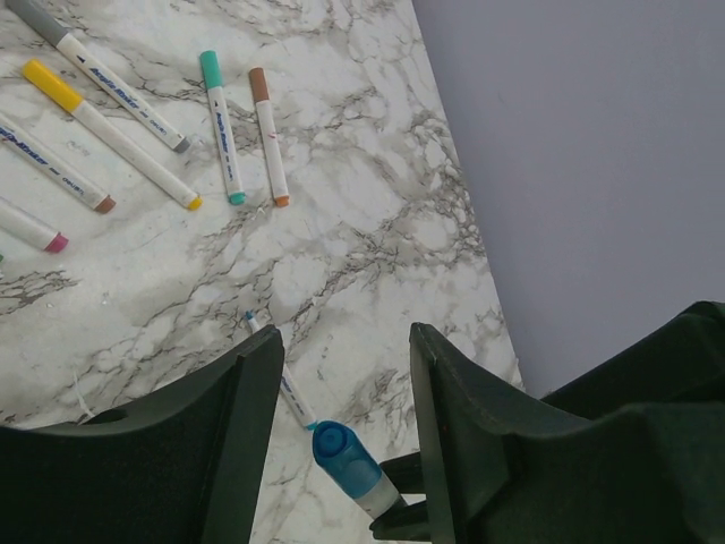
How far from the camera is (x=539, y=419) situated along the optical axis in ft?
0.229

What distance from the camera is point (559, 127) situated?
0.620m

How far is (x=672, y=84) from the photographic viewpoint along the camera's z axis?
538mm

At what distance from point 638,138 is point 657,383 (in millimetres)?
555

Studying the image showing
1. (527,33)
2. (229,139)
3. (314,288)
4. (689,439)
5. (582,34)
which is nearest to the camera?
(689,439)

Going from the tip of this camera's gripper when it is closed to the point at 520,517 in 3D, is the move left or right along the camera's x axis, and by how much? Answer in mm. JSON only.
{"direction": "right", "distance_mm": 26}

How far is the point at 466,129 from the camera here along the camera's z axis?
69.4 cm

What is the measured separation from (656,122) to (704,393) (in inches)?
22.03

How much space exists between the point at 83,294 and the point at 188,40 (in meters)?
0.217

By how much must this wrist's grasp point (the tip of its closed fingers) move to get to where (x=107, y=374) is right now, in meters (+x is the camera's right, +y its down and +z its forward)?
(-0.146, 0.039, 0.111)

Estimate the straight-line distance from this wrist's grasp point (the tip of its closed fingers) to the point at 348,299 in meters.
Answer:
0.283

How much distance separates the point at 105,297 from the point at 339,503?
25.1 cm

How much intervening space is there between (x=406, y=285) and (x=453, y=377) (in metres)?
0.417

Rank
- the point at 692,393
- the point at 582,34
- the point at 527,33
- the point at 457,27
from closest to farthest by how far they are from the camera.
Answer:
the point at 692,393 → the point at 582,34 → the point at 527,33 → the point at 457,27

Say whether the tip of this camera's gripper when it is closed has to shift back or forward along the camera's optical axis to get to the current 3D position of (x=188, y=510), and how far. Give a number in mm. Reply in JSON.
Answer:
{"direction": "back", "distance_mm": 82}

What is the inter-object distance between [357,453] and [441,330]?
0.440 meters

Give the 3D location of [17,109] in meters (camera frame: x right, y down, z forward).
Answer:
(-0.198, -0.096, 0.250)

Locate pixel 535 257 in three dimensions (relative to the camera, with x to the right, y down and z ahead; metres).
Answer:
(0.259, -0.031, 0.681)

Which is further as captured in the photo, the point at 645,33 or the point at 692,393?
the point at 645,33

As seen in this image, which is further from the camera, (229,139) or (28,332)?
(229,139)

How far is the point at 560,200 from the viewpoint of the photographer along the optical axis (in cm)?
64.2

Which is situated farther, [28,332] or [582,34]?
[582,34]

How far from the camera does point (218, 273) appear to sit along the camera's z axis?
329 mm

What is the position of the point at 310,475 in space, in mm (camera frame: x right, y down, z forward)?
(-45, 160, 359)

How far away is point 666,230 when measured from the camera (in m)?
0.577

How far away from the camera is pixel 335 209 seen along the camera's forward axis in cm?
44.2

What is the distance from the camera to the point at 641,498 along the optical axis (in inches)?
1.26
